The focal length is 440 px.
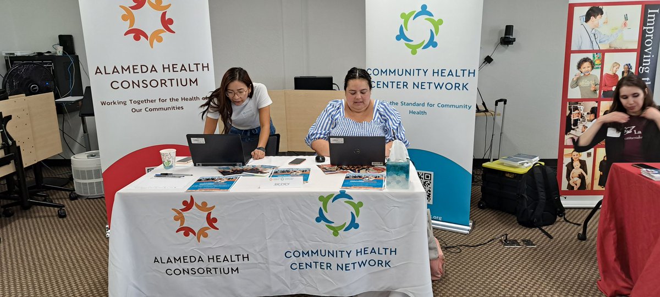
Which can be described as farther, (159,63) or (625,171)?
(159,63)

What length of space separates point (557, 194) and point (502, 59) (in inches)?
75.3

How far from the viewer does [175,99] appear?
3.20 meters

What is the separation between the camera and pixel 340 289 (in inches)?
85.7

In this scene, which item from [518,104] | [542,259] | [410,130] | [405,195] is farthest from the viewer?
[518,104]

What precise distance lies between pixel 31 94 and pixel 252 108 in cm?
296

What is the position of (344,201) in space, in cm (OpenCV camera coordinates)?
(7, 25, 204)

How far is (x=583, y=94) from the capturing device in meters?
3.49

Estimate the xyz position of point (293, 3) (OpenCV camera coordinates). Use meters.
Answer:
(-0.45, -1.80, 5.41)

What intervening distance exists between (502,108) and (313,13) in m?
2.53

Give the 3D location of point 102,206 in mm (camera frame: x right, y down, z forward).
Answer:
(-2124, 544, 4086)

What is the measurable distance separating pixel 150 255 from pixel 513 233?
8.39 feet

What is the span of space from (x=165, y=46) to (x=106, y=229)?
1.52 metres

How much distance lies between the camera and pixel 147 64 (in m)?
3.08

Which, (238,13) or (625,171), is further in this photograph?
(238,13)

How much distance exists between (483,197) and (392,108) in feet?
4.89

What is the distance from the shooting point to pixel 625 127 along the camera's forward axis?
2984mm

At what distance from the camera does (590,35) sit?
3383 mm

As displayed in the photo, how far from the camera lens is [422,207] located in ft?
6.66

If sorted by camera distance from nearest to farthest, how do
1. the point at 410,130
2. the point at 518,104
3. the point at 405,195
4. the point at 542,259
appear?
the point at 405,195 → the point at 542,259 → the point at 410,130 → the point at 518,104

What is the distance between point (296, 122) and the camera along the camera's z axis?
5.22m

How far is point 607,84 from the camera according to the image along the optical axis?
3.45 metres

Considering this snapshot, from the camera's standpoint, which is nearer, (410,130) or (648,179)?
(648,179)
